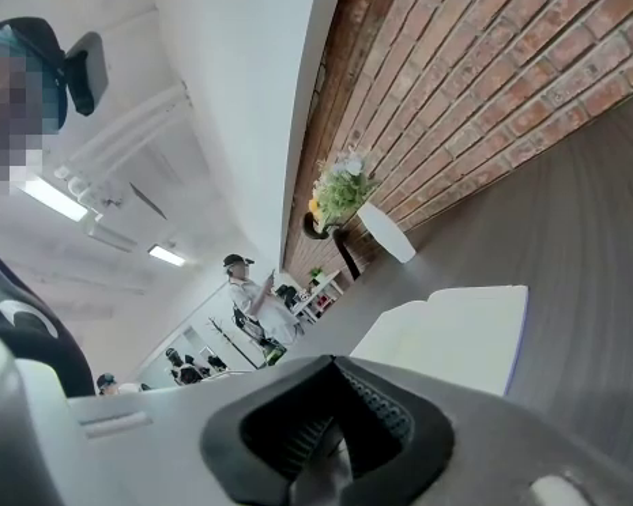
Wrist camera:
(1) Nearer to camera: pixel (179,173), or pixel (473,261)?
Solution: pixel (473,261)
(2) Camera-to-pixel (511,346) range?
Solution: 0.4 feet
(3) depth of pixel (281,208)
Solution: 5.2 feet
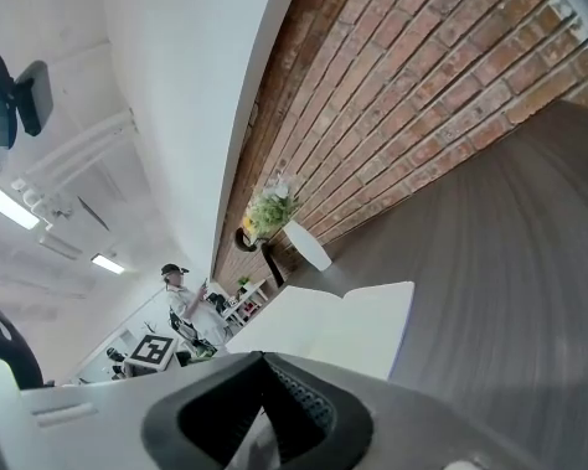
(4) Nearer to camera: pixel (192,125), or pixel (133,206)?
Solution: pixel (192,125)
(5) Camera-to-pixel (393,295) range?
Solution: 0.9 feet
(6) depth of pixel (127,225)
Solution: 8.8 feet
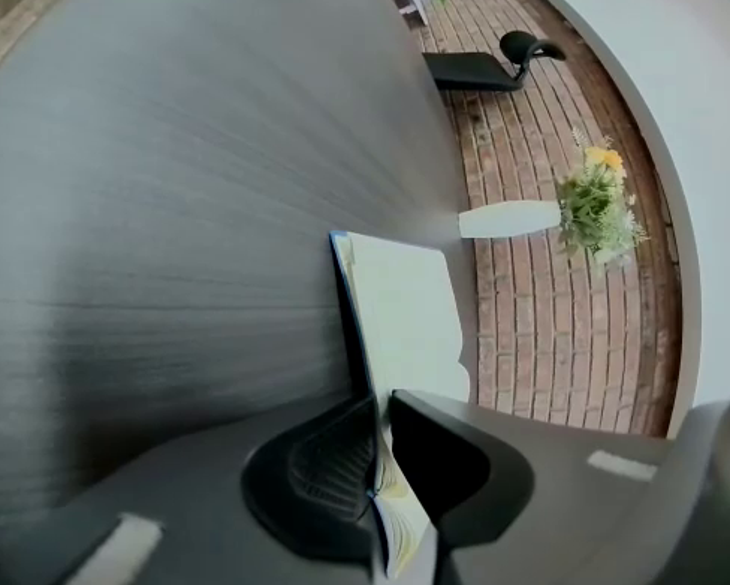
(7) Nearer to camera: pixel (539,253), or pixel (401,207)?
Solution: pixel (401,207)
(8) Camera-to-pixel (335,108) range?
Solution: 0.3 feet
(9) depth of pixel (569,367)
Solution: 1.7 feet
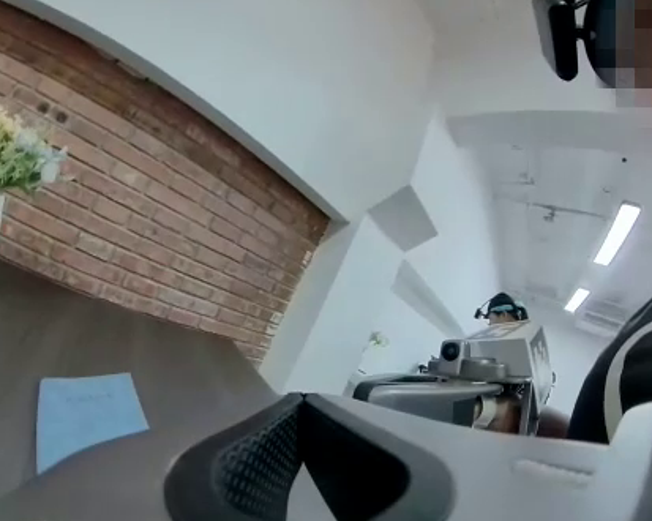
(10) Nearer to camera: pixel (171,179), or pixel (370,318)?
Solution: pixel (171,179)
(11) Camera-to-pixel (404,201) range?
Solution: 3.2 feet
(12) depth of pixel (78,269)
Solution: 1.6 feet
